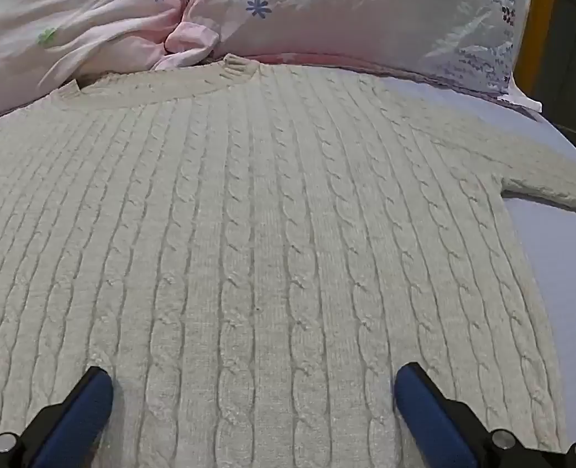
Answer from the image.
Find the distance between the point at (158, 359) and the camera. Roughly is fine. Say it as you would aloud. Ten centimetres.
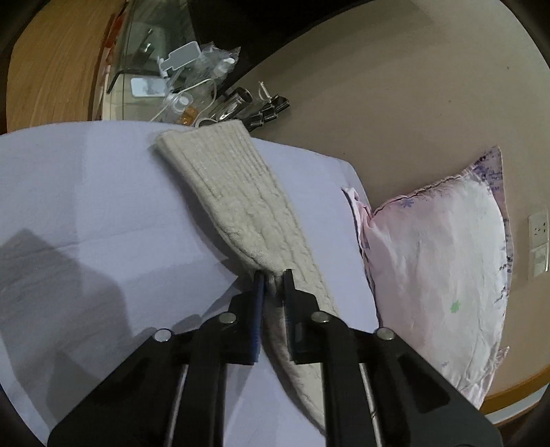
Find the distance between the point at (235, 316) and the camera. Roughly is fine. Say it as you would aloud. Eight centimetres.
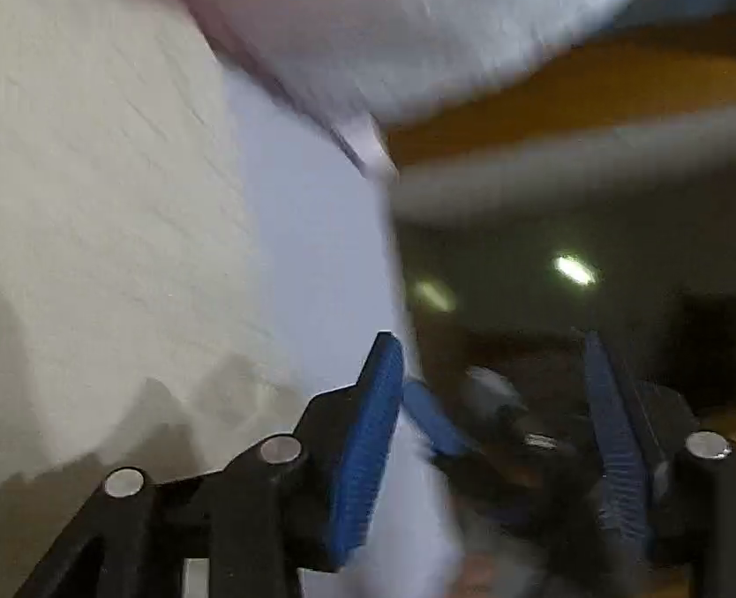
Find the distance between the point at (141, 16) and the camera. Roughly is fine. Say it as you would aloud. Twenty-two centimetres.
